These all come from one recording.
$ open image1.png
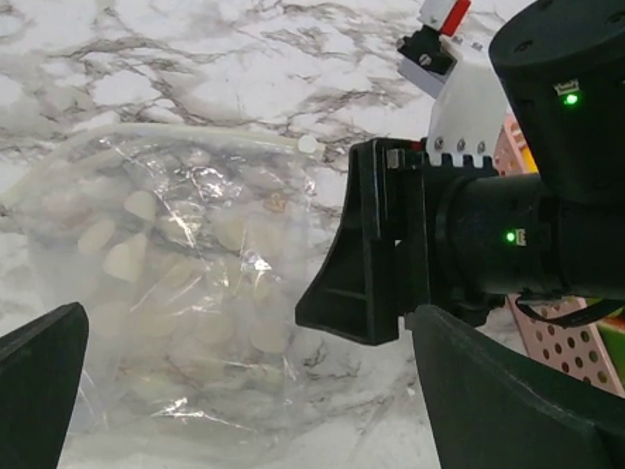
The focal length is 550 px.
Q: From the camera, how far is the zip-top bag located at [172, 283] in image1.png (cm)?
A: 41.3 cm
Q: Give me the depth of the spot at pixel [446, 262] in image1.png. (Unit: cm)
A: 26.7 cm
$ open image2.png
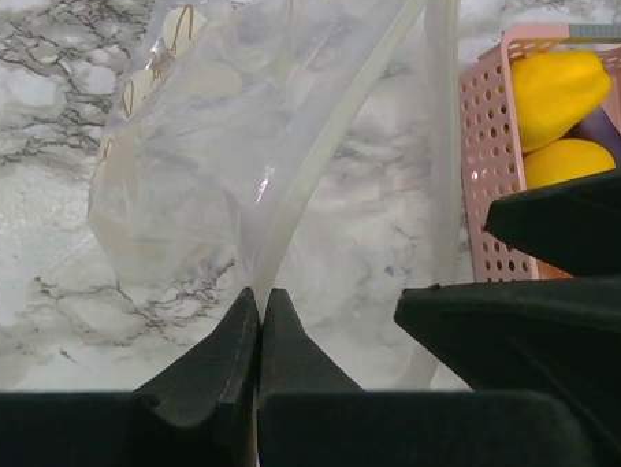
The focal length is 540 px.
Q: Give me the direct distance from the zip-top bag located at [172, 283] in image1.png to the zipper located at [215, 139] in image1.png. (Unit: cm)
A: 14.2 cm
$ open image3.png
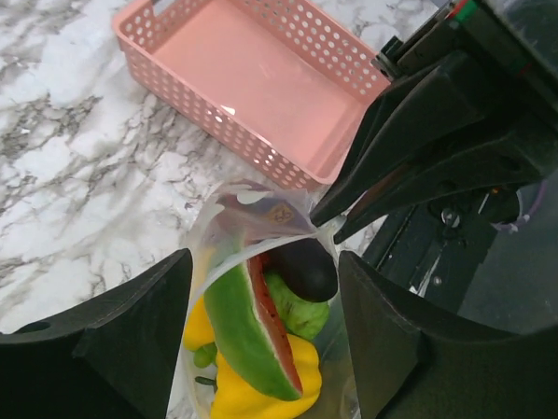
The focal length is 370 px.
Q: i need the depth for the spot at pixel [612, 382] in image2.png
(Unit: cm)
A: 11.9 cm
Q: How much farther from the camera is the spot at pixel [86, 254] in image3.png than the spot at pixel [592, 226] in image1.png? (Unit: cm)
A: 17.2 cm
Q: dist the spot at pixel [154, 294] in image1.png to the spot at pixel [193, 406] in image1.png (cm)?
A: 8.7 cm
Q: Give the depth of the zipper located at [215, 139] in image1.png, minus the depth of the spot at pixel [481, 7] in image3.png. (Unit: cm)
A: 37.6 cm
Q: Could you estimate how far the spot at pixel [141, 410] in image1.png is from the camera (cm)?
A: 36.5 cm
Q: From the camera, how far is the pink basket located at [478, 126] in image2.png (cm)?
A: 43.9 cm
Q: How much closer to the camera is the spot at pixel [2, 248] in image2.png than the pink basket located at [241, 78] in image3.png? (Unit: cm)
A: 15.2 cm
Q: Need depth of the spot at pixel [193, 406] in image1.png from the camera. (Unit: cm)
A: 37.6 cm
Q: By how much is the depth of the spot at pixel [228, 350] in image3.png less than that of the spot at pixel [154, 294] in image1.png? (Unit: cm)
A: 15.0 cm
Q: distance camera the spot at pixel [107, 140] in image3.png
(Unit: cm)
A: 43.1 cm
